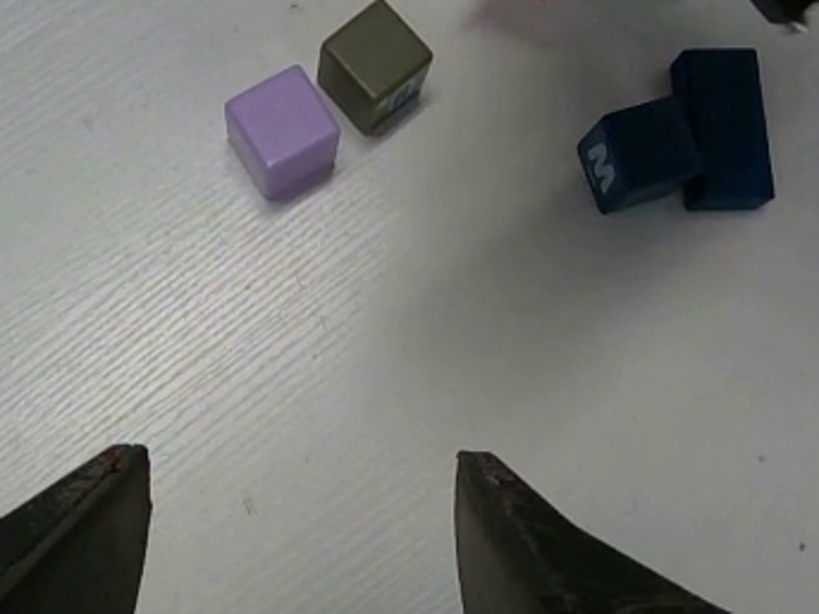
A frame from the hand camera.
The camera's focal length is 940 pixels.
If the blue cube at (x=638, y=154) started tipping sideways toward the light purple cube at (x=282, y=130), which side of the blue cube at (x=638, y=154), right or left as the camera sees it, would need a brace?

left

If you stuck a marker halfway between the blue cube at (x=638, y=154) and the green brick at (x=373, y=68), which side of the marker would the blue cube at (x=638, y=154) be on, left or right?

right

